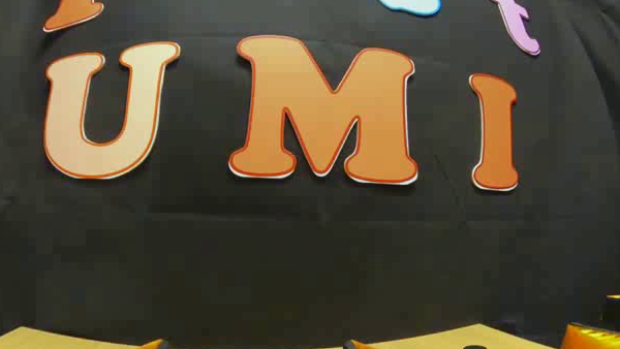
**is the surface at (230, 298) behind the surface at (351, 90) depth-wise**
no

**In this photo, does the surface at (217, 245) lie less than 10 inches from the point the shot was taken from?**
no

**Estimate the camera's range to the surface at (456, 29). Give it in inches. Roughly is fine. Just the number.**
31

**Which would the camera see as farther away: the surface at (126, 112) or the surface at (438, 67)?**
surface at (438, 67)

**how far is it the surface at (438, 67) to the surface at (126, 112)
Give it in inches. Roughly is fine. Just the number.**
29

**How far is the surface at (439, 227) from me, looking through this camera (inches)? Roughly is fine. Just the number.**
28

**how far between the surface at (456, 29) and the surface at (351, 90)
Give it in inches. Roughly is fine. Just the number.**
17

